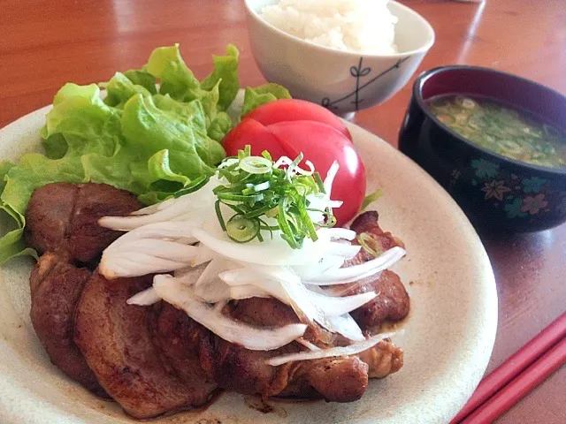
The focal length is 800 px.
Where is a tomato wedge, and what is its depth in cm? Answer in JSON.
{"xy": [309, 141], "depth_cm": 41.7}
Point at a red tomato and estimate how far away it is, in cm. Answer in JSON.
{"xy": [296, 114], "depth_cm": 44.1}
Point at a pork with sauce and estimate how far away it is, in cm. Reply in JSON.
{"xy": [167, 334], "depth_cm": 32.5}
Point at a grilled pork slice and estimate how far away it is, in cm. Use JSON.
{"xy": [289, 374], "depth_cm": 32.4}
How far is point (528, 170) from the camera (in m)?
0.41
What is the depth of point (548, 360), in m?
0.39
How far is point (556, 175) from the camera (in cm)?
41.3
